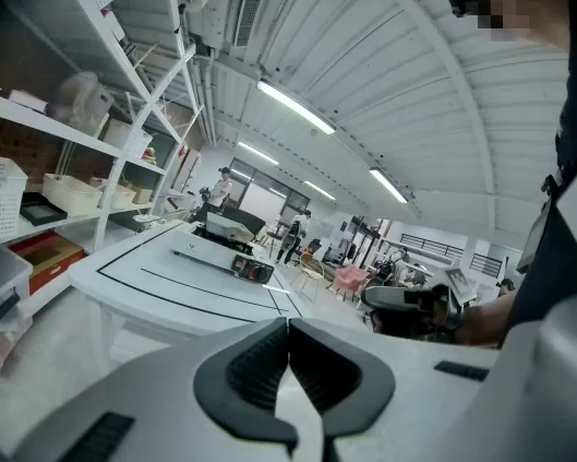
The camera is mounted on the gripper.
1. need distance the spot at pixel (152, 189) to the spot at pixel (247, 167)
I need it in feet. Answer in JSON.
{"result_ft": 11.8}
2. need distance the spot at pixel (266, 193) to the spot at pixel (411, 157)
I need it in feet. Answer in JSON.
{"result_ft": 12.7}
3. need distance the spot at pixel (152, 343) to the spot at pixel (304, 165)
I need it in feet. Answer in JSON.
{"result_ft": 15.6}
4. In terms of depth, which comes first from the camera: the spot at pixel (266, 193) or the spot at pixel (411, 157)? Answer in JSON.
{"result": "spot at pixel (411, 157)"}
